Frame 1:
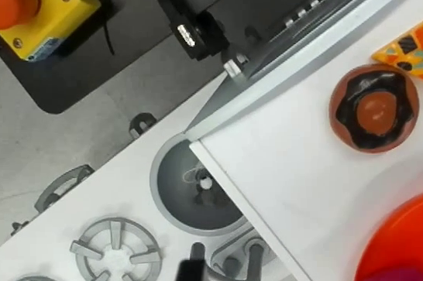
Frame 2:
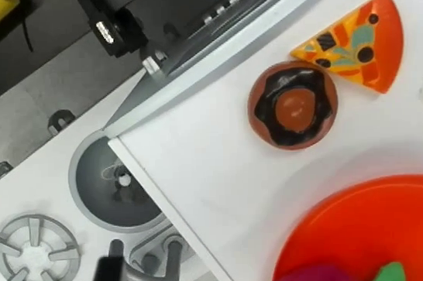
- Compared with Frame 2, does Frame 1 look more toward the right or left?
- Left.
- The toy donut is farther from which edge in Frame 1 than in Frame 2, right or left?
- Left.
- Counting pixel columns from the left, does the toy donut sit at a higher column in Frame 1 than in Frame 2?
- Yes.
